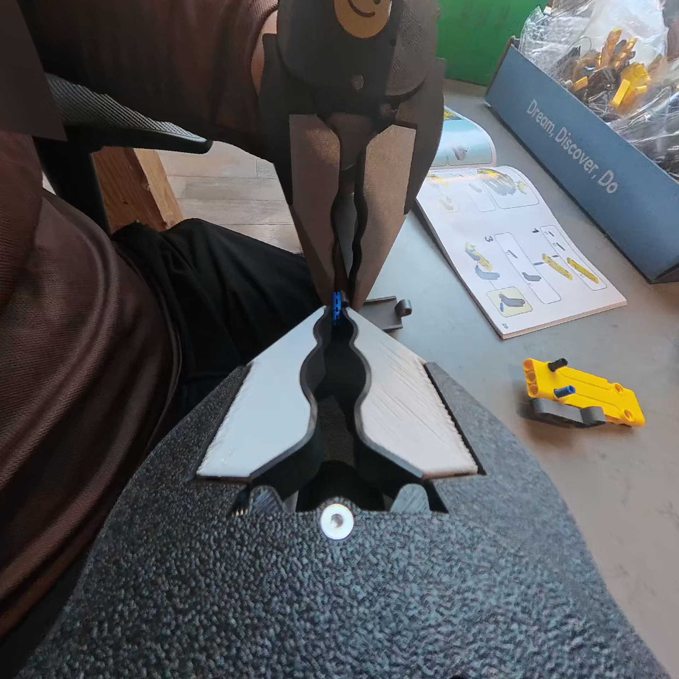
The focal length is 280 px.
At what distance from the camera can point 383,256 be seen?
6.22 inches

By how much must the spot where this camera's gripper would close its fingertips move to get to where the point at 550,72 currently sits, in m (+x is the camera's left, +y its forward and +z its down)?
(-0.234, 0.162, -0.281)

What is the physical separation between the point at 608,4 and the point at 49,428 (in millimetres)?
548

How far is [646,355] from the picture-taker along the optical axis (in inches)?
7.83

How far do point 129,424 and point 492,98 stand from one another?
524 mm

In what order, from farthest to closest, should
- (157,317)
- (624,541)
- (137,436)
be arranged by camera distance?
(157,317)
(137,436)
(624,541)

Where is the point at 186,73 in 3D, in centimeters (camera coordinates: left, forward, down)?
(10.2, 18.9, -17.7)

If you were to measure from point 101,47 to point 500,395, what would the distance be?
1.092ft

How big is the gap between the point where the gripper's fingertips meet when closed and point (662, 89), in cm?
39.3

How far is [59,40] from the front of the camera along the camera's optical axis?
7.35 inches

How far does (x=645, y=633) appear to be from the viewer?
0.394 feet

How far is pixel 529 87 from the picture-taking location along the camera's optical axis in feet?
1.033

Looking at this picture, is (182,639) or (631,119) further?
(631,119)

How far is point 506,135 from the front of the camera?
343 mm

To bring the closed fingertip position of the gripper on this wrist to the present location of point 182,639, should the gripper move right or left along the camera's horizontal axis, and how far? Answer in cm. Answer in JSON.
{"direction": "left", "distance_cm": 2.1}

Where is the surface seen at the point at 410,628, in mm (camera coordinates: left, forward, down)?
(-10, 40, 41)

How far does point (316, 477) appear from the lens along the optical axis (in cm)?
14.0

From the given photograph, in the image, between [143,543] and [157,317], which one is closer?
[143,543]

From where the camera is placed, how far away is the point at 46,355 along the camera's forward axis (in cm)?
14.0

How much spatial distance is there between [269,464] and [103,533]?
0.104 ft

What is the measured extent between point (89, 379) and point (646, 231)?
1.359 feet

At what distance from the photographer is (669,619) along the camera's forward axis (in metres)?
0.124

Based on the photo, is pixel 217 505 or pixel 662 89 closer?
pixel 217 505

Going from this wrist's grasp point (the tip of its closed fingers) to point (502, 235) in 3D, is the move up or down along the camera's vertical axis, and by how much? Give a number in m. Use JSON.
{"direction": "up", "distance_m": 0.073}

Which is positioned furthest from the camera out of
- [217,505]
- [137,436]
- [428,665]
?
[137,436]

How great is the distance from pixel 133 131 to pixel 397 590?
38.2 cm

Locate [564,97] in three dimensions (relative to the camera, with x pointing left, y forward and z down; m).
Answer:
(-0.224, 0.283, -0.240)
